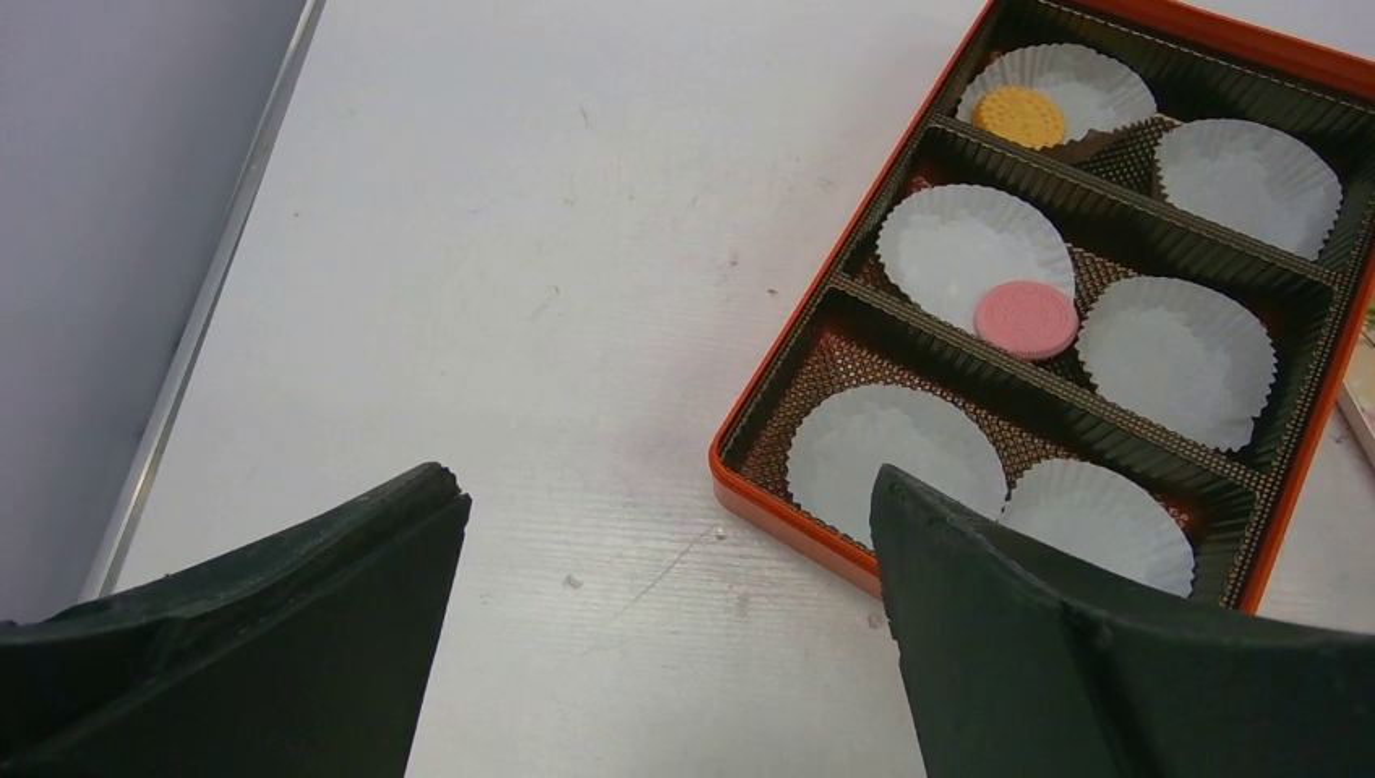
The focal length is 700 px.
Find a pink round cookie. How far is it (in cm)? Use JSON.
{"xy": [1023, 315], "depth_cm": 33.3}
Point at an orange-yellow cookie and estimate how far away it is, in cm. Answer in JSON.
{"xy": [1019, 114], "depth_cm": 37.2}
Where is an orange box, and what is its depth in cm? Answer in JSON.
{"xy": [1225, 68], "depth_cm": 34.6}
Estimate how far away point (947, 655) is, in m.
0.103
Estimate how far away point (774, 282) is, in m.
0.370
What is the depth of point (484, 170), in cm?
41.1
